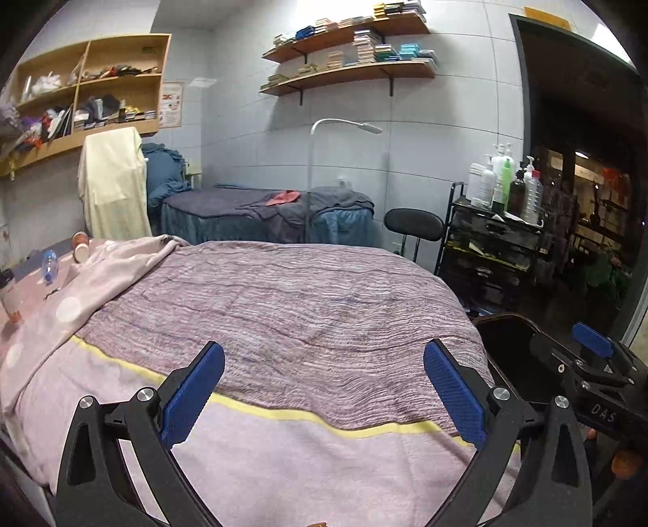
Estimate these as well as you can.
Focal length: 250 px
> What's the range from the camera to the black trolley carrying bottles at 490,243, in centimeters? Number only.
67.1
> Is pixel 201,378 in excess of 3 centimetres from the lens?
yes
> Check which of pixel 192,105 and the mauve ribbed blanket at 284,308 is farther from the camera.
pixel 192,105
